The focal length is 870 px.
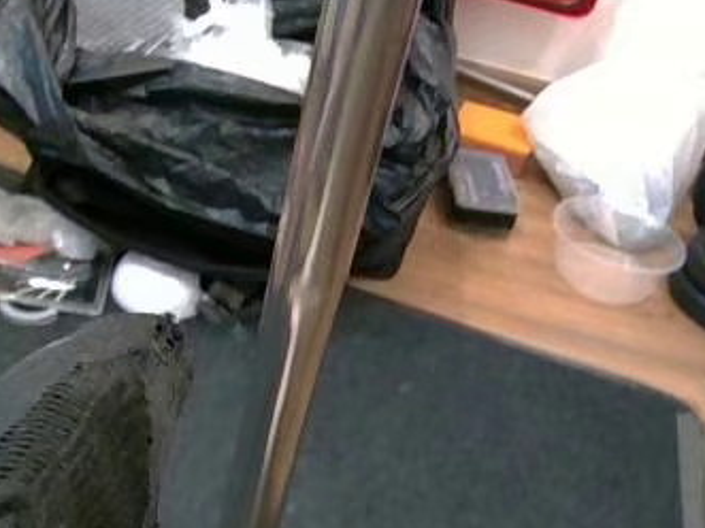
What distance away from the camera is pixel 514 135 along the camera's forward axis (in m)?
1.246

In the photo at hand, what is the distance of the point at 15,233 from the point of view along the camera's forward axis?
894 mm

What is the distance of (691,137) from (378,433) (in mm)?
627

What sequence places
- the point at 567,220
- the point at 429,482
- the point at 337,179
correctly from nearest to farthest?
1. the point at 337,179
2. the point at 429,482
3. the point at 567,220

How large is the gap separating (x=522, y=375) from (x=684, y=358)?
0.212 metres

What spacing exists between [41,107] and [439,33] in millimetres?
412

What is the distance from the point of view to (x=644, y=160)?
3.641 feet

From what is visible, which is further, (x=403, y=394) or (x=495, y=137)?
(x=495, y=137)

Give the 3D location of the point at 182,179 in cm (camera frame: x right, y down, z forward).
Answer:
(-16.1, -8.0, 82.0)

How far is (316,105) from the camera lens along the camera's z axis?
0.432ft

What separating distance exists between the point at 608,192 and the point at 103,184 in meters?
0.643

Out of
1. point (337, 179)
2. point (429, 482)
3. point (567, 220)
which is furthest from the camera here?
point (567, 220)

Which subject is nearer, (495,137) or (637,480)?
(637,480)

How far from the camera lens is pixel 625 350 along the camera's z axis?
957 millimetres

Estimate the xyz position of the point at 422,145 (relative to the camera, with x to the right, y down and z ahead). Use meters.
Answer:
(0.066, -0.111, 0.805)

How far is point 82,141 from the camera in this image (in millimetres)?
782

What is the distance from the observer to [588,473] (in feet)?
2.602

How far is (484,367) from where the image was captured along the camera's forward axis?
886 millimetres

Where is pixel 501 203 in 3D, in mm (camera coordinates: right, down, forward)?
(188, -77, 1089)

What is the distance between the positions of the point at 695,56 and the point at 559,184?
0.320m

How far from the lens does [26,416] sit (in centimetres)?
7.3

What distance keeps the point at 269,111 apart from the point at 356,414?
0.294m

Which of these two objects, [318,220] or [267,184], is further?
[267,184]
